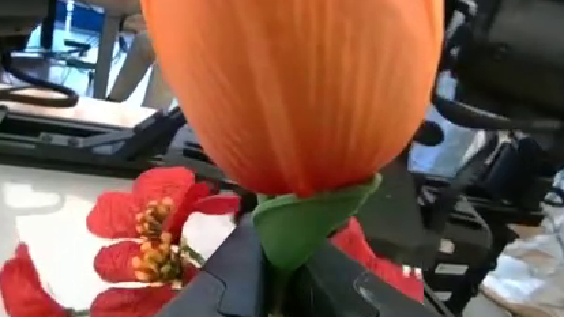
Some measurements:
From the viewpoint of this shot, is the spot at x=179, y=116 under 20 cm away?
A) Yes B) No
B
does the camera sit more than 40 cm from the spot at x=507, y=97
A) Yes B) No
B
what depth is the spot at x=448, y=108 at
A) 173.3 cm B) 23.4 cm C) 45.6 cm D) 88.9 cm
B
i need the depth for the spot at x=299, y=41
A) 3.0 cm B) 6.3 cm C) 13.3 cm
B
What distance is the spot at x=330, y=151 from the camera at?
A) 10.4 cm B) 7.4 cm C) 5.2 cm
B
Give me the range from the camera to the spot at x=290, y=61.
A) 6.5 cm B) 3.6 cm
A
